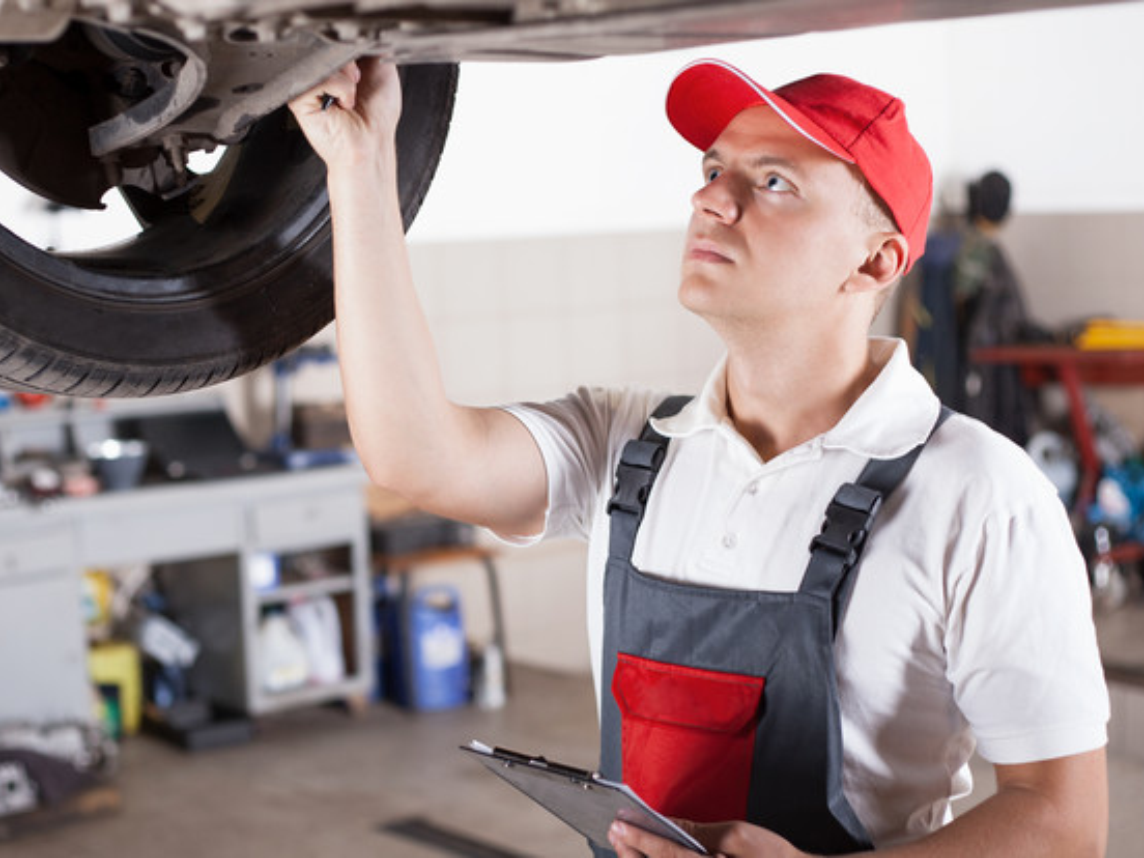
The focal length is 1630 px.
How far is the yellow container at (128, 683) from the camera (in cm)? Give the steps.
Edge pixels: (117, 640), (125, 735)
Physical size ≈ 31.3 cm
Apparent size = √((125 - 117)² + (735 - 640)²) = 95 px
Distance from the camera = focal length · physical size / apparent size = 1630 · 31.3 / 95 = 537.0 cm
